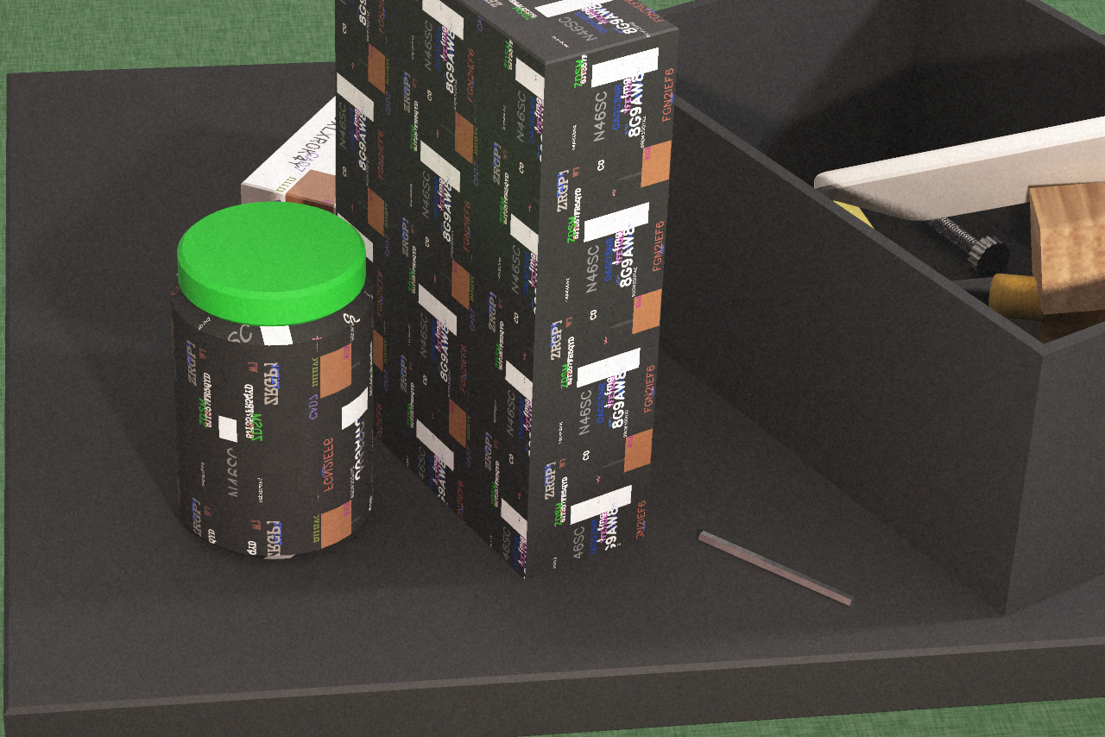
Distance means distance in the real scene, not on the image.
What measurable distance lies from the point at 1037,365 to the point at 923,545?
0.395 ft

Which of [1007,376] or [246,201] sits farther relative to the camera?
[246,201]

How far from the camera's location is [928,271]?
1.155 metres

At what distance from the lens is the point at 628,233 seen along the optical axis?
112.2 cm

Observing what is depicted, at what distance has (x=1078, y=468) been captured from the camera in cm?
115.5

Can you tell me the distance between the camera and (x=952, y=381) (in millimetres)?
1157

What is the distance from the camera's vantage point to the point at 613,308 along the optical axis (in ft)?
3.728

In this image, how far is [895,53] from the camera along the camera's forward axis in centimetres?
142.8

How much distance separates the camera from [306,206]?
46.21 inches

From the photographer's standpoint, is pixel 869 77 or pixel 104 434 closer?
pixel 104 434

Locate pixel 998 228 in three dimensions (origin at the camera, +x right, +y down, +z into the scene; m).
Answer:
(0.208, -0.065, 1.418)

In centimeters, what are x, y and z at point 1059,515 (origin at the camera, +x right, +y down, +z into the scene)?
(19.4, 5.6, 116.2)

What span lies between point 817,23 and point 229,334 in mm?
383

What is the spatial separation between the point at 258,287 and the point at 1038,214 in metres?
0.326

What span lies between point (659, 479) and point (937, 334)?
14.6 centimetres

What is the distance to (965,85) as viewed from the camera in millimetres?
1408

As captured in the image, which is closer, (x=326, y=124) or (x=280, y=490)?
(x=280, y=490)
